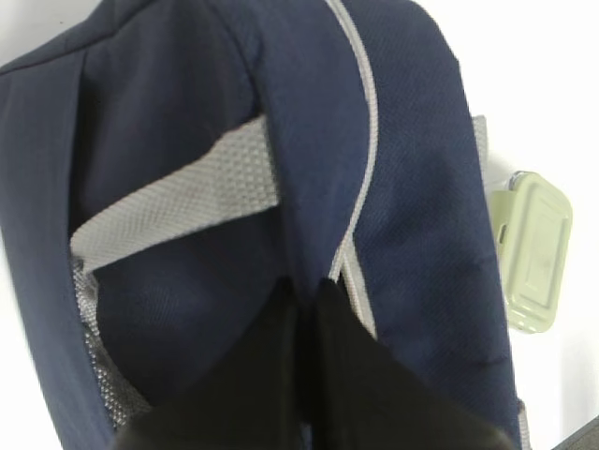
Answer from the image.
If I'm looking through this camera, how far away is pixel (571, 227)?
about 18.6 inches
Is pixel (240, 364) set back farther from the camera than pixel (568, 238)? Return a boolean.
false
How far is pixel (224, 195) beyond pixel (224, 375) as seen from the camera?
about 1.3 inches
